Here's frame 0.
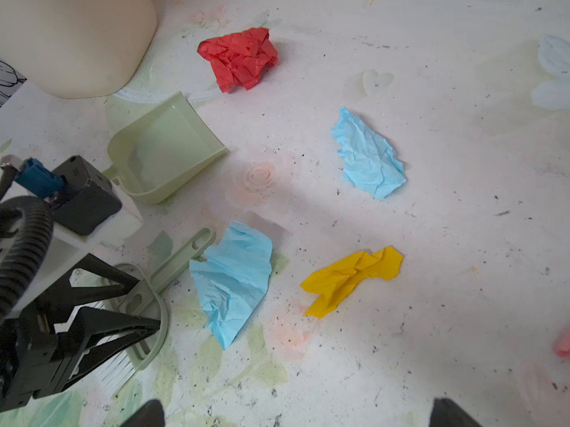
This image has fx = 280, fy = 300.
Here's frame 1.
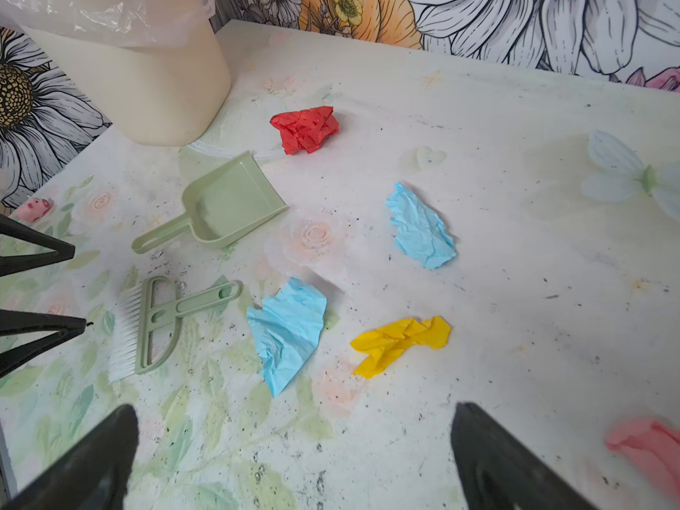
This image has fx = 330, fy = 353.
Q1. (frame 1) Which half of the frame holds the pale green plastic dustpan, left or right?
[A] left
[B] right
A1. A

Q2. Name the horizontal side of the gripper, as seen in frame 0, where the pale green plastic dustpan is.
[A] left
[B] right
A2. A

